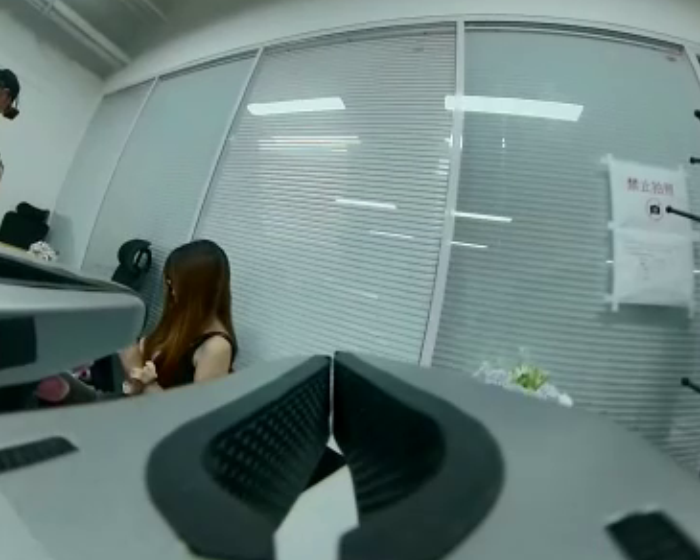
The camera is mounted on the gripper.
please estimate depth for the spot at 578,275
Give it in centimeters.
72.9 centimetres
Tell me the distance between the spot at 64,188 and the spot at 156,58. Give it in centimeters.
149.8 centimetres
Tell me the distance from the viewpoint to the spot at 246,121. Give it in centimeters.
116.2 centimetres
which of the spot at 252,73 and the spot at 64,188 does the camera see from farther away
The spot at 64,188
What is the distance between the camera and the spot at 405,41? Give it in centimeters.
94.0 centimetres
The spot at 156,58 — depth? Give it in centimeters.
156.6 centimetres
Distance of the spot at 319,171 from camera < 50 centimetres? True or false?
False
